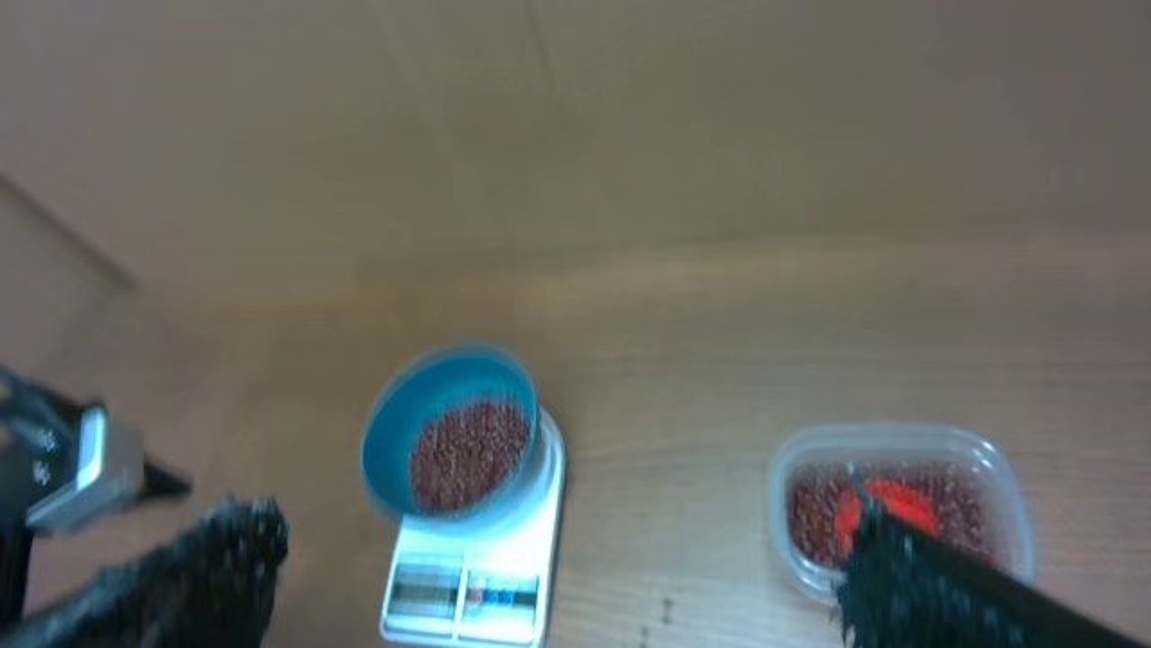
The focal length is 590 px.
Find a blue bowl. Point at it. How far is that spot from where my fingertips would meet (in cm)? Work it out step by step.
Where the fingertips would meet: at (569, 535), depth: about 9.5 cm
Blue bowl: at (464, 375), depth: about 57.9 cm
Ahead = object depth - fingertip depth = 57.9 - 9.5 = 48.4 cm
Right of the fingertips: about -10.5 cm
Down from the fingertips: about 1.9 cm
Straight-line distance = sqrt(ahead^2 + right^2 + down^2) = sqrt(48.4^2 + (-10.5)^2 + 1.9^2) = 49.6 cm
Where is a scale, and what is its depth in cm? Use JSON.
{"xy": [470, 575], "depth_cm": 51.2}
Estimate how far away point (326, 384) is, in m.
0.725
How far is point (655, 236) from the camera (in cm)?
68.7
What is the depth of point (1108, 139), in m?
0.501
